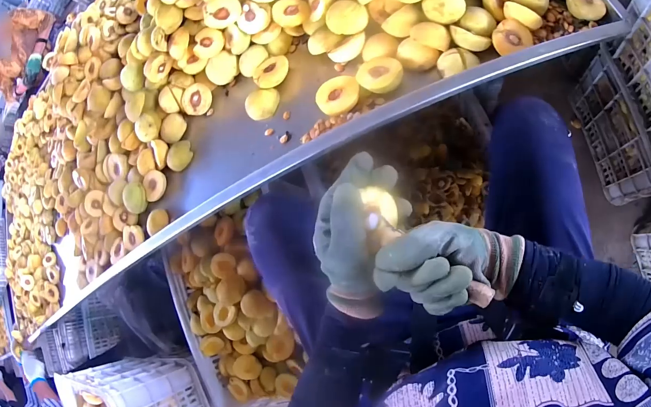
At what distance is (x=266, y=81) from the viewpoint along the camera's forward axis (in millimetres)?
517

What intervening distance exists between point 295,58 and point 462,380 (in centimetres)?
54.8

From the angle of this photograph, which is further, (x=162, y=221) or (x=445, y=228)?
(x=162, y=221)

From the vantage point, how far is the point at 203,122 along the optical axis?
1.993 ft

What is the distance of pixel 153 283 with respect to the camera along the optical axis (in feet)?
3.145

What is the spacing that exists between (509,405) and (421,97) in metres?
0.360

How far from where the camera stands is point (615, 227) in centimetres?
61.9

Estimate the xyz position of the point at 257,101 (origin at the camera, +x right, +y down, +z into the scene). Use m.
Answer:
(-0.118, -0.171, 0.528)

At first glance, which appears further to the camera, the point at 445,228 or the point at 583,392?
the point at 445,228

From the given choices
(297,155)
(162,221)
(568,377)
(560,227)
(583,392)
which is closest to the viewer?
(583,392)

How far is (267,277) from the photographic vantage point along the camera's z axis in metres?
0.464

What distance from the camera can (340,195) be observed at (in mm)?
313

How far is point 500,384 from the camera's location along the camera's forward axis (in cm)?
20.8

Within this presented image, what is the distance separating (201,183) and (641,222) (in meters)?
1.058

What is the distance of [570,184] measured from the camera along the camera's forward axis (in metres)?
0.321

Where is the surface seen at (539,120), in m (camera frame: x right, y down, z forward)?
(0.263, -0.110, 0.340)

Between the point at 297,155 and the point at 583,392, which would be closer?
the point at 583,392

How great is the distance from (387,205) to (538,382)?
0.219 m

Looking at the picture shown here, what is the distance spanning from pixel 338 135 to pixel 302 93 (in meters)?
0.147

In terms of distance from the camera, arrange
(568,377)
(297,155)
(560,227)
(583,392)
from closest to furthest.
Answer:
(583,392)
(568,377)
(560,227)
(297,155)

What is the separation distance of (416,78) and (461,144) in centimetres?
24.5

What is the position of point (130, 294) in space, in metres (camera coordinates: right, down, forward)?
(-0.668, 0.286, 0.936)

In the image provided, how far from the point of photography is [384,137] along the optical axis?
0.705 m
